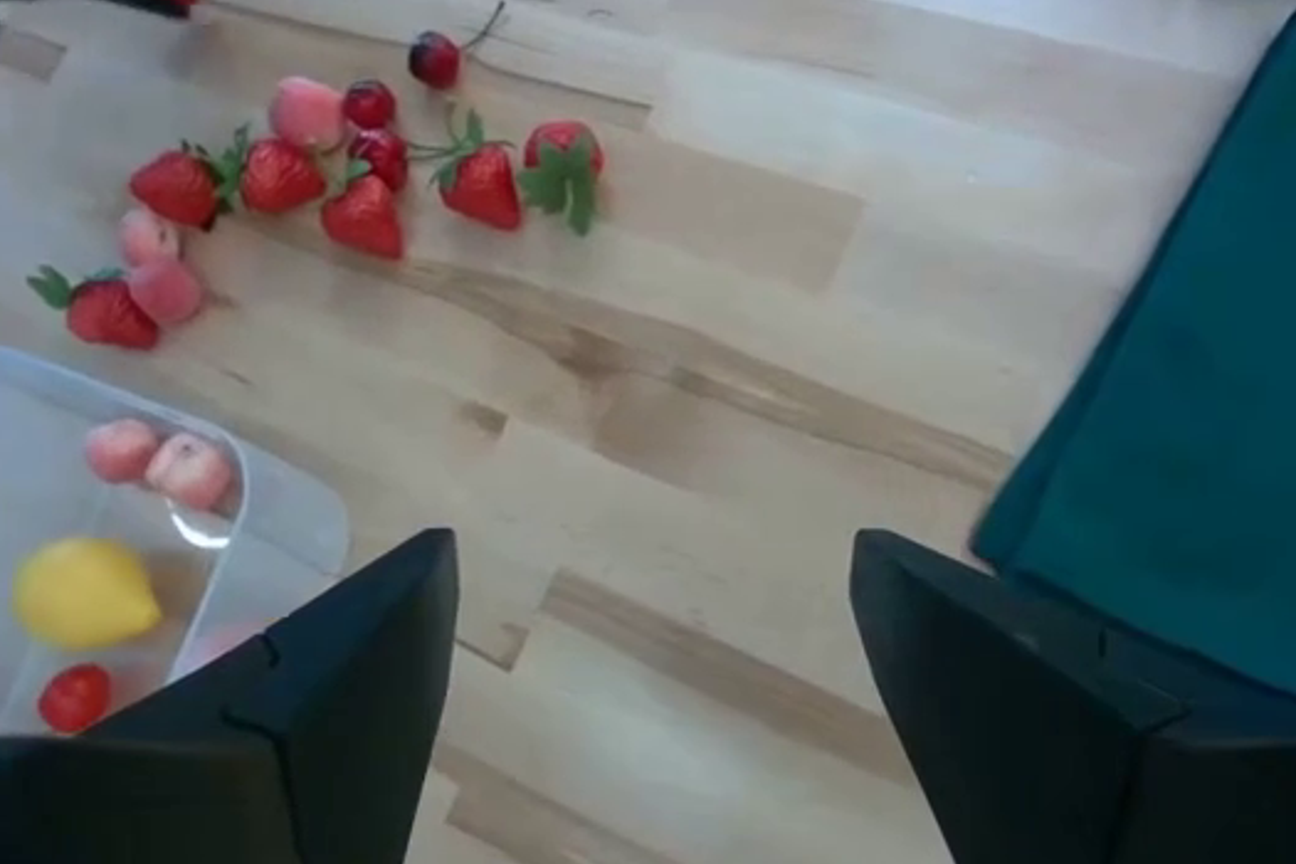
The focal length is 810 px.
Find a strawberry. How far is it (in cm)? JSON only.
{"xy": [107, 319], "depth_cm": 34.5}
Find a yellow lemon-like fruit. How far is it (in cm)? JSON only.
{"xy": [87, 606], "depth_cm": 30.0}
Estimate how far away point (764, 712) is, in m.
0.274
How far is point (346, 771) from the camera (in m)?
0.066
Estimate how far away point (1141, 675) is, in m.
0.068
